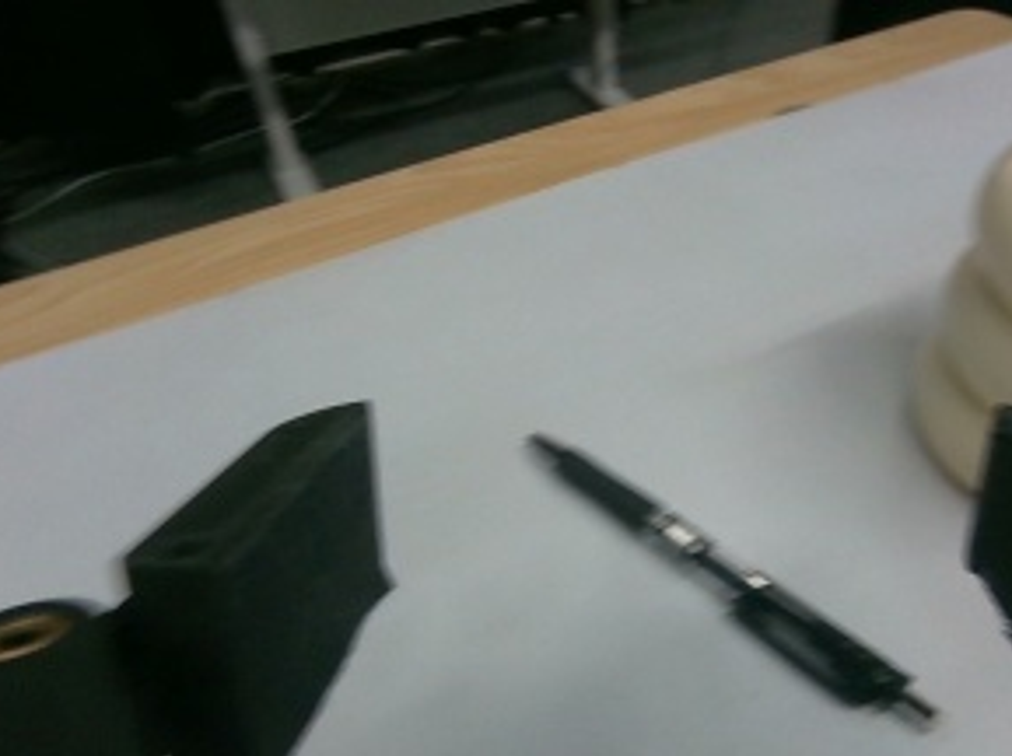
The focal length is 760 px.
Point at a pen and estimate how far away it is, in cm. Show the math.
Location: (730, 579)
Edge pixels: (535, 451), (925, 723)
Size in the image = sqrt((925 - 535)**2 + (723 - 451)**2) = 475 px
Physical size ~ 14.4 cm
Distance from the camera = focal length * physical size / size in the image = 760 * 14.4 / 475 = 23.0 cm
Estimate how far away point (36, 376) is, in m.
0.30
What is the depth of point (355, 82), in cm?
194.3
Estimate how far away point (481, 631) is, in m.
0.22
